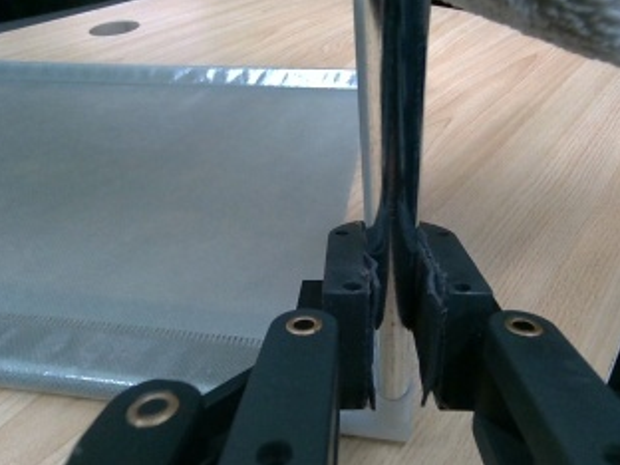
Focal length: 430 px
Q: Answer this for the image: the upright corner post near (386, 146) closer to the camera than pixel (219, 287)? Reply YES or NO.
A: YES
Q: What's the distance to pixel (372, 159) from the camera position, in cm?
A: 7.9 cm
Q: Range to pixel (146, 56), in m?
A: 0.405 m
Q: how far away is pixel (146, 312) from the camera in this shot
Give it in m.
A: 0.182 m
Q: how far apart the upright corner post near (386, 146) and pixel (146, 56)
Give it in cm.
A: 39.3 cm
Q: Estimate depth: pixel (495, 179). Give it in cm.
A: 23.0 cm
